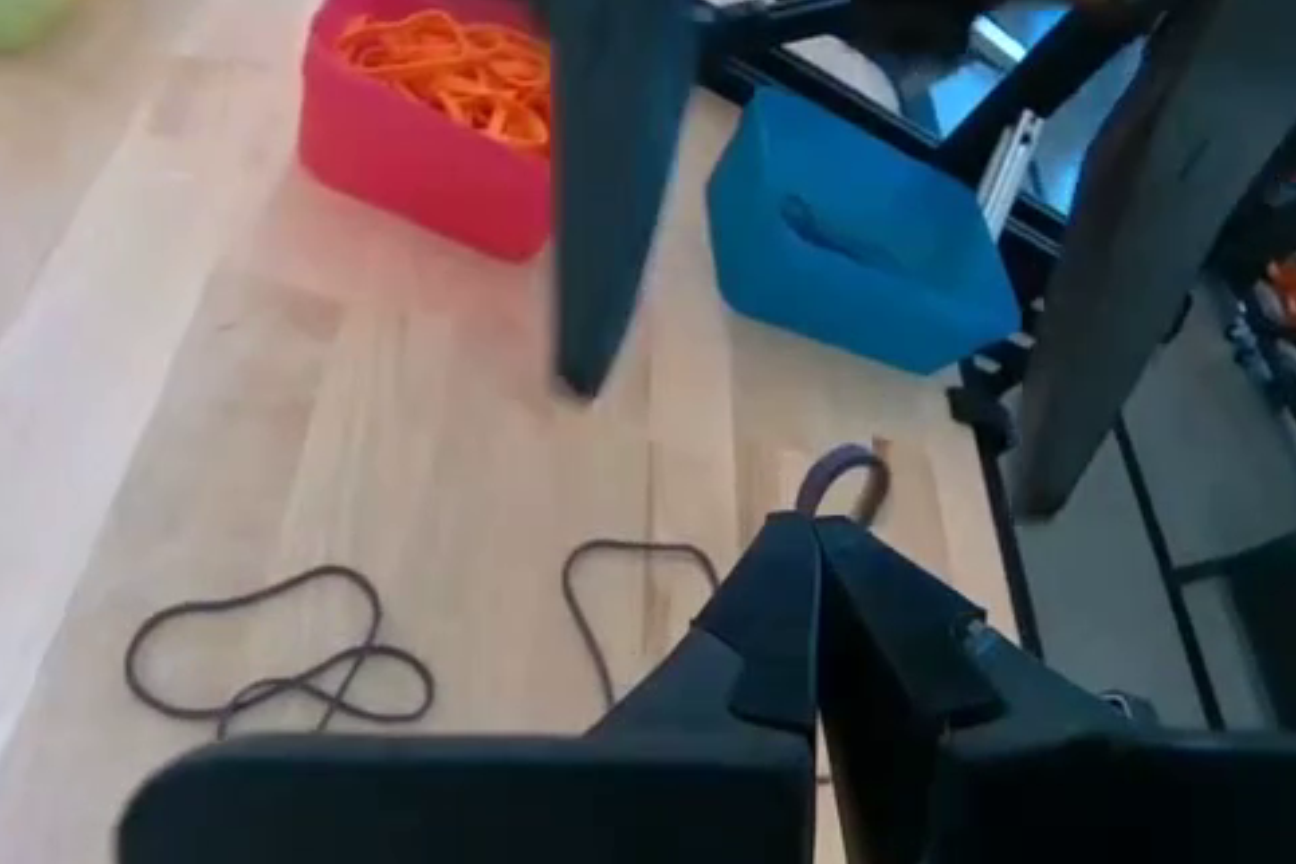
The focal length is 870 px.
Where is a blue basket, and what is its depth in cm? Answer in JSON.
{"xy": [814, 207], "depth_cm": 57.6}
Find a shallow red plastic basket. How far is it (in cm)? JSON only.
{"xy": [385, 148], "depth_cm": 35.8}
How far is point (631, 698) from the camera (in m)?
0.064
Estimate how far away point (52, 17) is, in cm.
33.5
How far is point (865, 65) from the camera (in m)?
0.724
